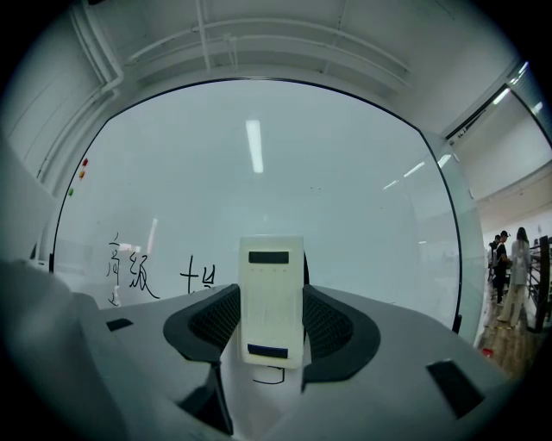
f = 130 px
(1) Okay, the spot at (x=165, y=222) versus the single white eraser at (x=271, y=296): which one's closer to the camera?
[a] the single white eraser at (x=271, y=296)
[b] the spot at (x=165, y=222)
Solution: a
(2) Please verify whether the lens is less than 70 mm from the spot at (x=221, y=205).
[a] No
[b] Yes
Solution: a
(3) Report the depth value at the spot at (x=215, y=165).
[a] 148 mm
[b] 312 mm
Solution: a
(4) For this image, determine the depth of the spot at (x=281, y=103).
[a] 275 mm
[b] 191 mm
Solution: b
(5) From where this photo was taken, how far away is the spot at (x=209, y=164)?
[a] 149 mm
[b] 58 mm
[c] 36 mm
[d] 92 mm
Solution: a
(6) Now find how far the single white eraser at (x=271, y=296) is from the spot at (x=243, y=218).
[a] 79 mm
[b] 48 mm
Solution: a
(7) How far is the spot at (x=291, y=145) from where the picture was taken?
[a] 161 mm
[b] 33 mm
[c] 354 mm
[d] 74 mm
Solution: a
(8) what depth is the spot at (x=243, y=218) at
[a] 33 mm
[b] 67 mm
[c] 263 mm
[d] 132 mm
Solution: d
